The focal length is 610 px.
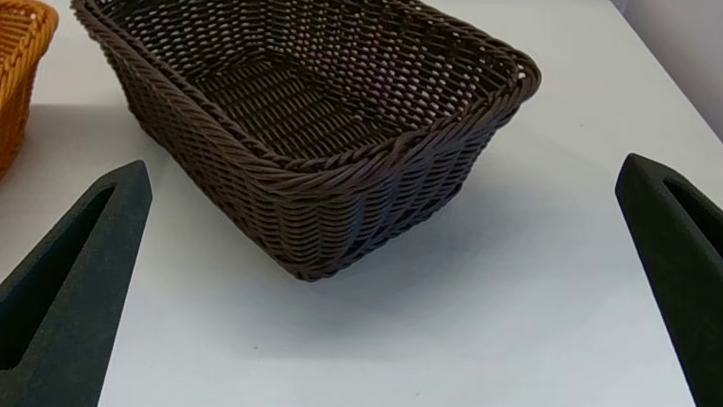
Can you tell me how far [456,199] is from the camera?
411 millimetres

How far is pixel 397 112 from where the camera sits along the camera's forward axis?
456 millimetres

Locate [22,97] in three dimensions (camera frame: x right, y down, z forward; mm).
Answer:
(-234, -73, 407)

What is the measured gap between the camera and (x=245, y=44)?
533 millimetres

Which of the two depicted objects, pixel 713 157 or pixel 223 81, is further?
pixel 223 81

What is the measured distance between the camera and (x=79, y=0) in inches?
16.64

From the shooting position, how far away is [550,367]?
30.5 cm

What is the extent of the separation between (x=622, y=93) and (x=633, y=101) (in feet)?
0.051

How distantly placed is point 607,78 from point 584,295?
0.277m

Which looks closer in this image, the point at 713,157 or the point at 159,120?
the point at 159,120

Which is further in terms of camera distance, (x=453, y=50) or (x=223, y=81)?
(x=223, y=81)

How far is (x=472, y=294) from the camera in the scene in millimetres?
344

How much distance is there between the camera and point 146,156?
44.7 centimetres

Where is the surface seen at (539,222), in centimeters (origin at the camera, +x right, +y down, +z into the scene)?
(11.2, 1.2, 39.3)

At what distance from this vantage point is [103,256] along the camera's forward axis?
0.096 meters

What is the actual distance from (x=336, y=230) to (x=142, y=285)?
0.395ft

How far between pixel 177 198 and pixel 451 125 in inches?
7.82
